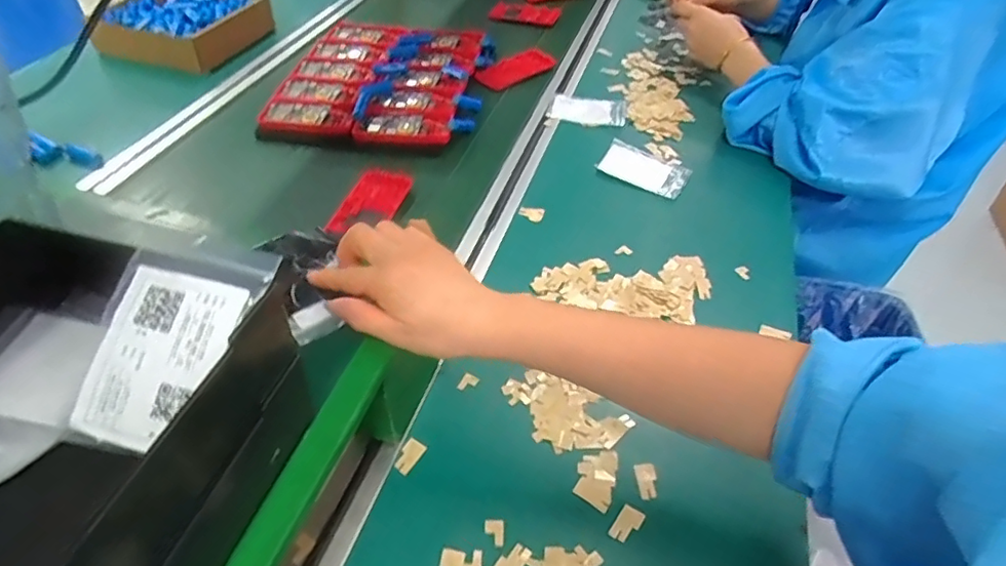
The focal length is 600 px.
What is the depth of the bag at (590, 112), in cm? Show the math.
Edge pixels: (548, 107), (625, 116)
Real size ~ 10.9 cm
Size in the image = sqrt((625 - 548)**2 + (116 - 107)**2) = 78 px
Distance = focal length * real size / size in the image = 600 * 10.9 / 78 = 83.8 cm
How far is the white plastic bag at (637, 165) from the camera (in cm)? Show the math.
Edge pixels: (605, 153), (684, 187)
Real size ~ 10.6 cm
Size in the image = sqrt((684 - 605)**2 + (187 - 153)**2) = 86 px
Distance = focal length * real size / size in the image = 600 * 10.6 / 86 = 74.0 cm
